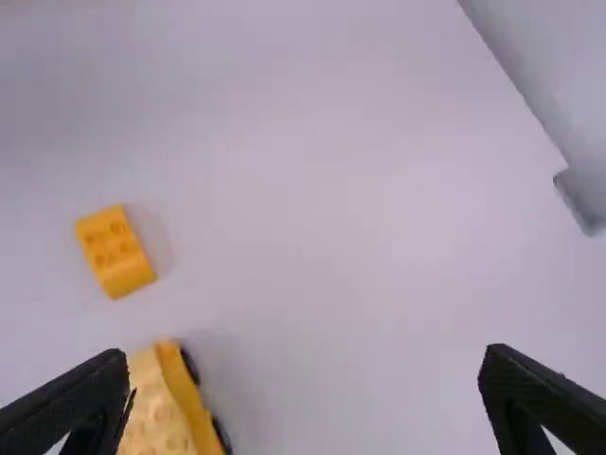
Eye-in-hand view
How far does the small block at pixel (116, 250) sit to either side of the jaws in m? left by 0.124 metres
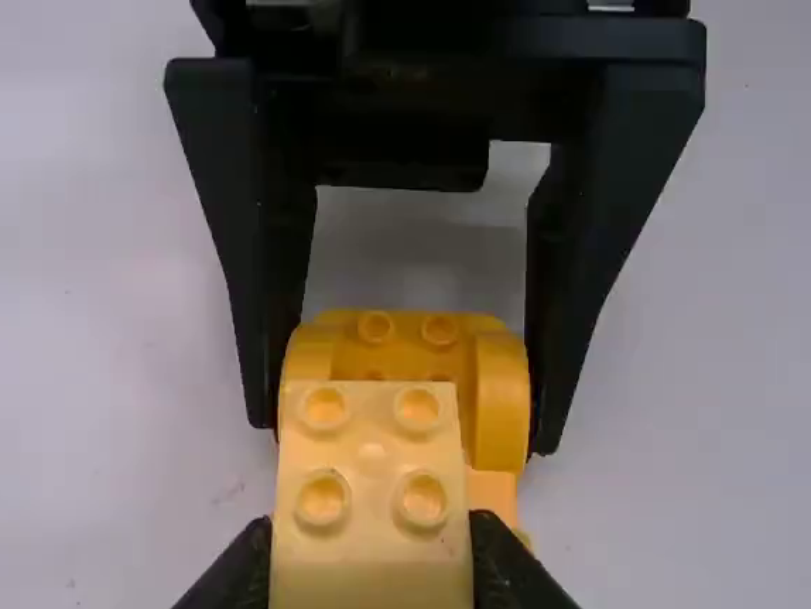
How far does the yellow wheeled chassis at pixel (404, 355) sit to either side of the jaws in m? right by 0.007 metres
